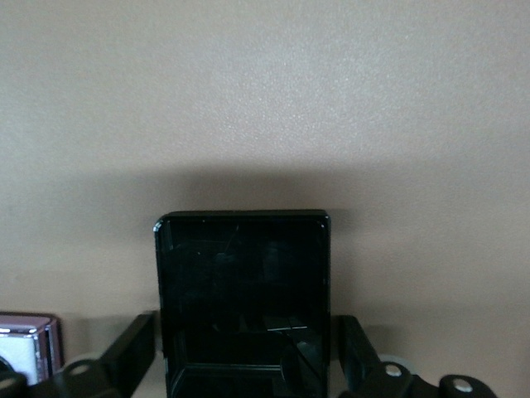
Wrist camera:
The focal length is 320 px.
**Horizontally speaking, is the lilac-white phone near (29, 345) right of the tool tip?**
no

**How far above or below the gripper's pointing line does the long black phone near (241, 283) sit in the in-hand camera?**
up 33 millimeters

